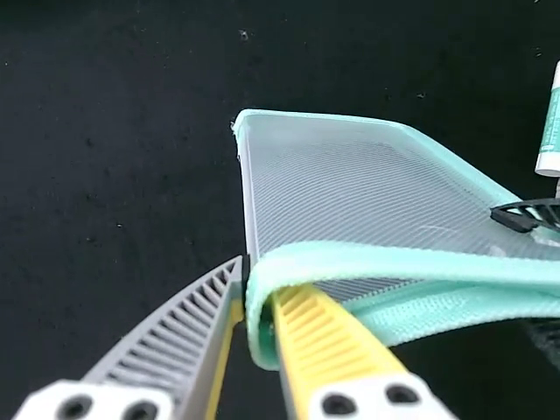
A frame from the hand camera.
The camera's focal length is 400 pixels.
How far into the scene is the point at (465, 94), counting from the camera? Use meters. 0.299 m from the camera.
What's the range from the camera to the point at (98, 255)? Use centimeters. I'd say 30.6 cm.
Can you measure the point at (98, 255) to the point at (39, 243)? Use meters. Straight line: 0.048 m.
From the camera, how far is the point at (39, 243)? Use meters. The camera is 0.310 m from the point at (39, 243).
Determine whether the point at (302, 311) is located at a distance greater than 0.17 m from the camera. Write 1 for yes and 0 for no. 0
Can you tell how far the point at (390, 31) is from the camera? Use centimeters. The depth is 30.7 cm.
